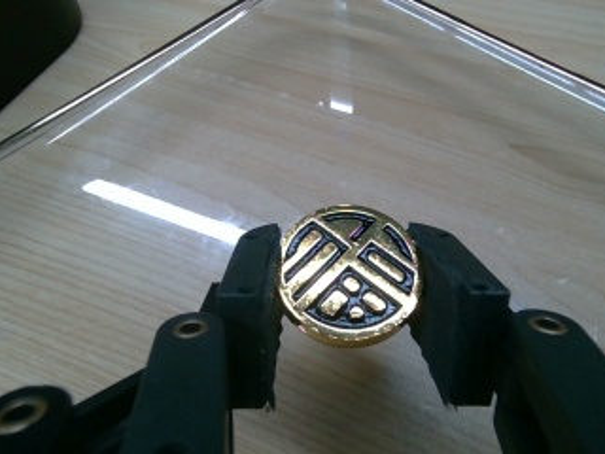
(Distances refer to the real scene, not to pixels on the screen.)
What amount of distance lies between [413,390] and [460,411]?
14 mm

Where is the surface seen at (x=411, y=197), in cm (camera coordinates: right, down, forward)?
(4.2, -1.1, 15.7)

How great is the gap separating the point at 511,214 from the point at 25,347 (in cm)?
17.3

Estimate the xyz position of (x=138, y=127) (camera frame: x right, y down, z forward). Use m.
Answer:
(-0.070, -0.043, 0.178)

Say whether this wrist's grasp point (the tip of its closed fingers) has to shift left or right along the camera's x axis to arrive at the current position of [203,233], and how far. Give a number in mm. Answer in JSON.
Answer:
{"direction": "left", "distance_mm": 46}

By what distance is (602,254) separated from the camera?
0.144 m

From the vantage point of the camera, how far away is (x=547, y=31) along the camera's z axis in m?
0.208

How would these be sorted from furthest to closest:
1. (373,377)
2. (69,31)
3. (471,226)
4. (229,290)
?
(69,31) → (471,226) → (373,377) → (229,290)

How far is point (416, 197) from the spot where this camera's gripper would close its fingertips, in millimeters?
59

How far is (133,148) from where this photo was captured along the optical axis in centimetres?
17.2

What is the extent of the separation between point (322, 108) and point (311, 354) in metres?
0.106

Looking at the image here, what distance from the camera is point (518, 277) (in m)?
0.140

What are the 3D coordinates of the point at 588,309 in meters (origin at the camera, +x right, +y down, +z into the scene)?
(0.095, 0.027, 0.134)

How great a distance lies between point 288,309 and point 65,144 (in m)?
0.141

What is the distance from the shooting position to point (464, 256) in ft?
0.268

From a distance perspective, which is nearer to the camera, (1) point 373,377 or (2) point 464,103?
(1) point 373,377

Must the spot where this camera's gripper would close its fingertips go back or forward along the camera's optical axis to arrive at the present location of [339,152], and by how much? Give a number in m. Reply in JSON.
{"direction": "forward", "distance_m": 0.057}

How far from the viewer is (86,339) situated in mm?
132

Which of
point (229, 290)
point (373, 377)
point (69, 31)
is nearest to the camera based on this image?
point (229, 290)

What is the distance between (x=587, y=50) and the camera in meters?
0.199

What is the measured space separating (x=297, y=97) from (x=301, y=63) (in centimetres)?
2.3

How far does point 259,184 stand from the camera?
0.529 feet

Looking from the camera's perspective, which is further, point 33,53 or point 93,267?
point 33,53

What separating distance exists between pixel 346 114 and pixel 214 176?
6.4cm

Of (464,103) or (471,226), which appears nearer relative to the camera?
(471,226)

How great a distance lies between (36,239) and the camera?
5.92 inches

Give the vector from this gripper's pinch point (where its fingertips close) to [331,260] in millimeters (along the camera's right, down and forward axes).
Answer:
(-4, 1, -23)
